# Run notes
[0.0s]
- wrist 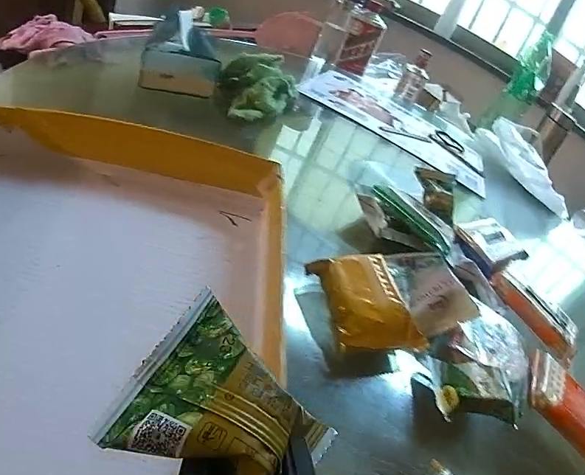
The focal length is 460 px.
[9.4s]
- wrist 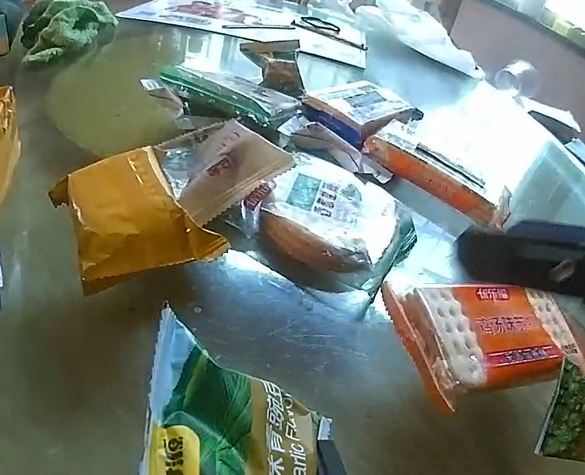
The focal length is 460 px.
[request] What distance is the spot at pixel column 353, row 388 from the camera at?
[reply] about 216 millimeters
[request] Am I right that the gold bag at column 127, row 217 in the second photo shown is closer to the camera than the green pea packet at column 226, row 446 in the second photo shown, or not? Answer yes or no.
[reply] no
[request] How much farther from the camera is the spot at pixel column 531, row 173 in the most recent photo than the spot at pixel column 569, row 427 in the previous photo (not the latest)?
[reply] 181 millimeters
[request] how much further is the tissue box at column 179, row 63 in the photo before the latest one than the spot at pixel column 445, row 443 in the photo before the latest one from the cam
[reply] about 179 millimeters
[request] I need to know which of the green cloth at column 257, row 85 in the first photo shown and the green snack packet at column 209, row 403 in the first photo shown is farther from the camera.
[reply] the green cloth
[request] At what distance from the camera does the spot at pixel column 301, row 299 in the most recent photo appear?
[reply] about 250 millimeters
